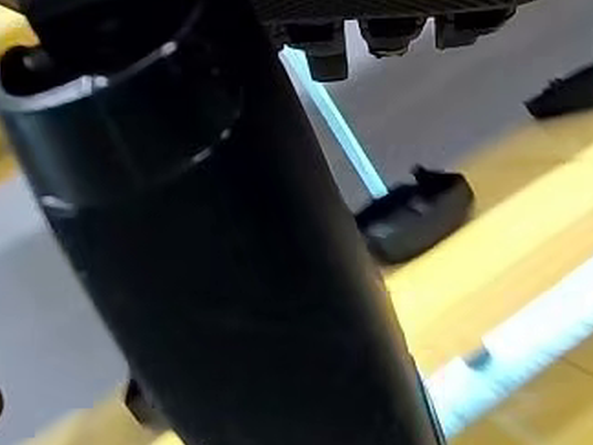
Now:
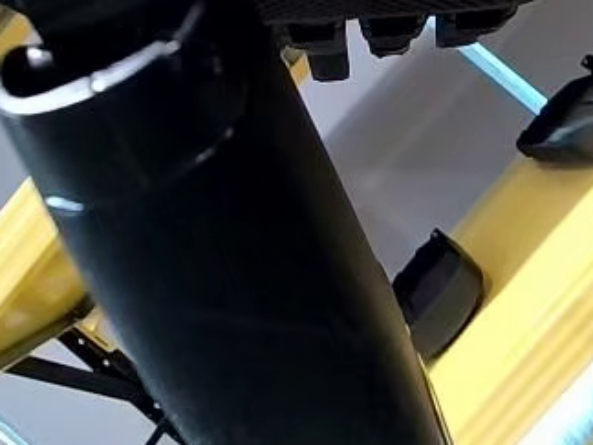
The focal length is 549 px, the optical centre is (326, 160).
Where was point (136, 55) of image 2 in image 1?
moved
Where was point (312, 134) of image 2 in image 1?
on the gripper
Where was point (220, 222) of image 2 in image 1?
on the gripper
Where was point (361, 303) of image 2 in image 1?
on the gripper
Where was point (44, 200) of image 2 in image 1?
on the gripper
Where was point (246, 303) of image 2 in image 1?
on the gripper
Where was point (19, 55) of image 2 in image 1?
on the gripper
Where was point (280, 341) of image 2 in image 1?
on the gripper
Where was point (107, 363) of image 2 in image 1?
out of view
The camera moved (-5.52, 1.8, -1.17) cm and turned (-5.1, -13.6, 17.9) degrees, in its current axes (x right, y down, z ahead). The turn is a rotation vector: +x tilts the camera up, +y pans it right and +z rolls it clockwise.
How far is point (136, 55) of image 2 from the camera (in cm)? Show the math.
Match in image 1: it moved, so can't triangulate
Estimated depth ≈ 6.4 cm
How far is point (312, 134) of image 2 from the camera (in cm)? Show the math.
Match in image 1: it moves with the camera, so can't triangulate
Estimated depth ≈ 8.1 cm
